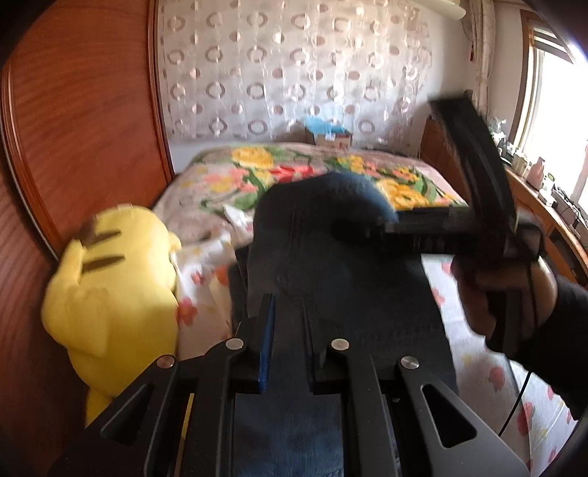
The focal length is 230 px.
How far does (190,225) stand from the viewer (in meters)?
0.589

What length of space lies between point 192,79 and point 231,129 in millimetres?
573

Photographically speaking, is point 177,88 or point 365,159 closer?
point 365,159

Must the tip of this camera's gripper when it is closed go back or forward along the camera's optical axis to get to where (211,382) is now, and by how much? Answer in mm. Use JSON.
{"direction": "back", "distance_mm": 76}

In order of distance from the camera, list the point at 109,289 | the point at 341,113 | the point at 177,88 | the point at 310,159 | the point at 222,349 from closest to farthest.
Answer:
the point at 222,349 → the point at 109,289 → the point at 310,159 → the point at 177,88 → the point at 341,113

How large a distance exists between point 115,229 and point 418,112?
7.513ft

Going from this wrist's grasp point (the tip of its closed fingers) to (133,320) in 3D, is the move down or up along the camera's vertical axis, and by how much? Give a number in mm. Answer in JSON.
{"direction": "down", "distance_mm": 77}

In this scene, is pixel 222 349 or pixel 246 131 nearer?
pixel 222 349

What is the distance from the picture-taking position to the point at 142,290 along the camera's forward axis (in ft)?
1.000

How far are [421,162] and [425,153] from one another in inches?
26.32

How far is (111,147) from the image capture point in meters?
0.472

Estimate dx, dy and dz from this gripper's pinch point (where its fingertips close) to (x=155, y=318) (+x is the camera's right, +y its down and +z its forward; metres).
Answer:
(-0.208, 0.081, 0.164)

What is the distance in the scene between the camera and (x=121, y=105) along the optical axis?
1.531 feet

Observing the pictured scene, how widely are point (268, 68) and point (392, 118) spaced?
3.717 feet

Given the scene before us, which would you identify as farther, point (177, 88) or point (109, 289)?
point (177, 88)

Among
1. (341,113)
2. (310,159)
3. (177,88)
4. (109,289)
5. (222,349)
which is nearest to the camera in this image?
(222,349)

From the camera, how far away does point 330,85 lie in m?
1.476

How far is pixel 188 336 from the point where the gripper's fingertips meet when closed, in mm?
312

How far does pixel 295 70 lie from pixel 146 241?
66.94 inches

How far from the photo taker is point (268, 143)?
1.782 metres

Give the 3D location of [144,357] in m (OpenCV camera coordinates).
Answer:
(-0.204, 0.161, 0.242)

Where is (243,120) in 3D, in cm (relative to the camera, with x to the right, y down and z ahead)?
(-37.0, -101.3, 162.6)

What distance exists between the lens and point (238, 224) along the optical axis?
59.0cm

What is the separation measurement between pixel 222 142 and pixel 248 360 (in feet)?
6.494

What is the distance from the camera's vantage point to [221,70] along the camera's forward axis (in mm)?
1297

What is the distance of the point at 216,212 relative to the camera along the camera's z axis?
0.646 metres

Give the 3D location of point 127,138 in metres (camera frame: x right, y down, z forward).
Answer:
(-0.540, -0.353, 0.550)
